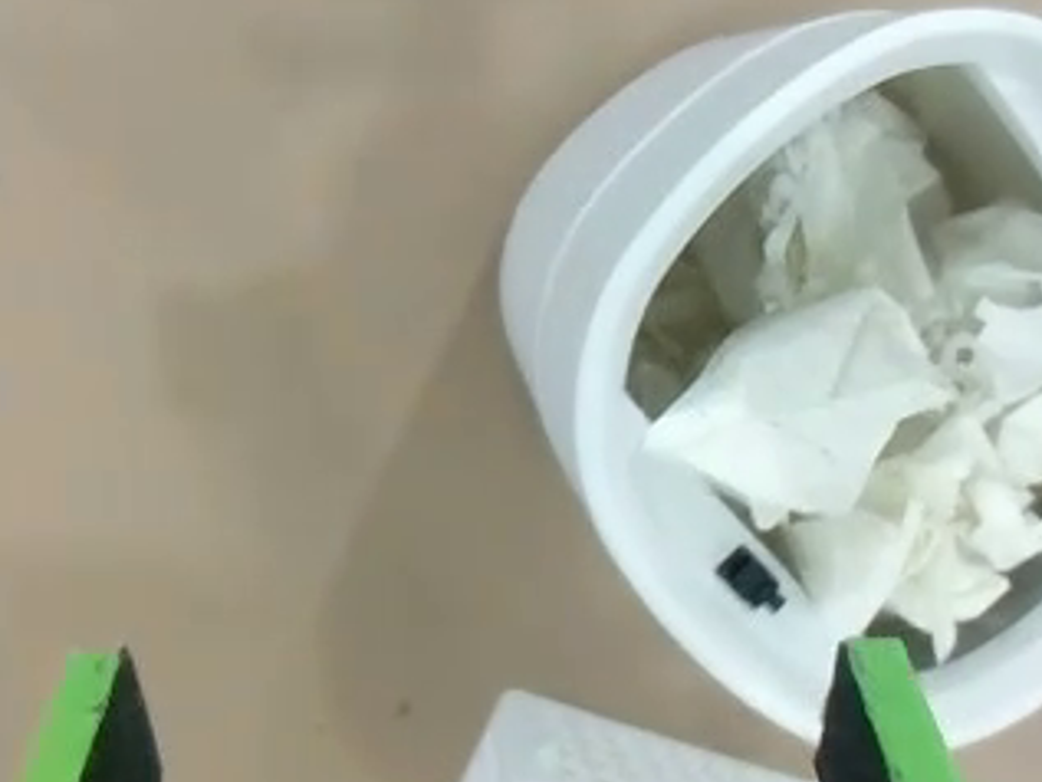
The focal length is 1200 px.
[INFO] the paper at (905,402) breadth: 0.047m
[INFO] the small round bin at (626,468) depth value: 0.202m
